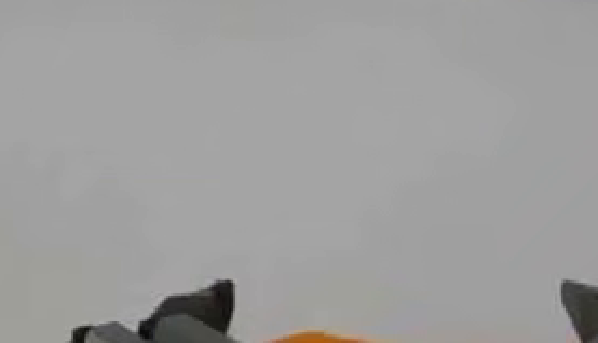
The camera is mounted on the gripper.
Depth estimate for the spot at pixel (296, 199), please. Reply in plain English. Seen from the camera, the spot at pixel (296, 199) lies at a depth of 0.289 m.
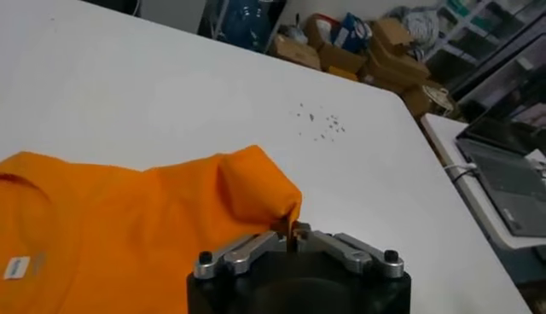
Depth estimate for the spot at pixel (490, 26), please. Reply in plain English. Seen from the camera, the spot at pixel (490, 26) lies at a depth of 2.210 m.
